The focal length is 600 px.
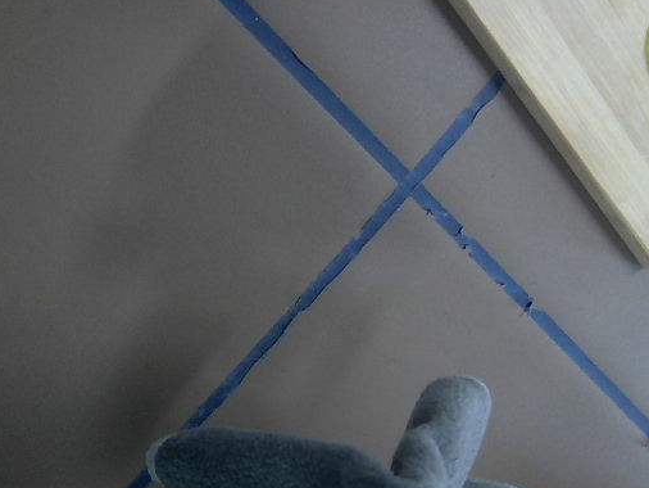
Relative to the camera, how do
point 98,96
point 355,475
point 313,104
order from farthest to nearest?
point 313,104, point 98,96, point 355,475

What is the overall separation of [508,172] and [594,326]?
13.7 cm

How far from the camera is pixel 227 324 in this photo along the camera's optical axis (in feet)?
1.131

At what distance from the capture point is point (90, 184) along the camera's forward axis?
30.8cm

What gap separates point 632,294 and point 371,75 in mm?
252

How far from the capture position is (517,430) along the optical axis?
42.1cm

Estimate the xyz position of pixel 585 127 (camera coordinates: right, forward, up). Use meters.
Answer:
(0.160, 0.364, 0.071)

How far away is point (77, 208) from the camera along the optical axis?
1.014 ft

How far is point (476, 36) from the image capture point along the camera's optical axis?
34.4cm

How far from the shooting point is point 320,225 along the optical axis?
0.346 meters

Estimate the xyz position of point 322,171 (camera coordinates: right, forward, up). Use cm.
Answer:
(-0.1, 34.0, 4.1)

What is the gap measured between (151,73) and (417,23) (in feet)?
0.483

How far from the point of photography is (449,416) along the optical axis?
191 millimetres

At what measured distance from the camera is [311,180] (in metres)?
0.339

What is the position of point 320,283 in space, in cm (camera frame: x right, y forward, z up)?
(-0.3, 35.5, -2.3)

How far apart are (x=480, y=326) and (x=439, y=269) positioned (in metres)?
0.053

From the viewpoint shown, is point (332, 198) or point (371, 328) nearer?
point (332, 198)

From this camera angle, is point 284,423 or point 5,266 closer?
point 5,266

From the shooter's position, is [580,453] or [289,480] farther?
[580,453]

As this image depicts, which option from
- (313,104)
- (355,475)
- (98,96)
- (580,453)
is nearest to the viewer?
(355,475)

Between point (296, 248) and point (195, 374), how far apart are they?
9.3 centimetres

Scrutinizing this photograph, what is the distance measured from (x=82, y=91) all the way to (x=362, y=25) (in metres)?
0.149

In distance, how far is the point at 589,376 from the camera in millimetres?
429
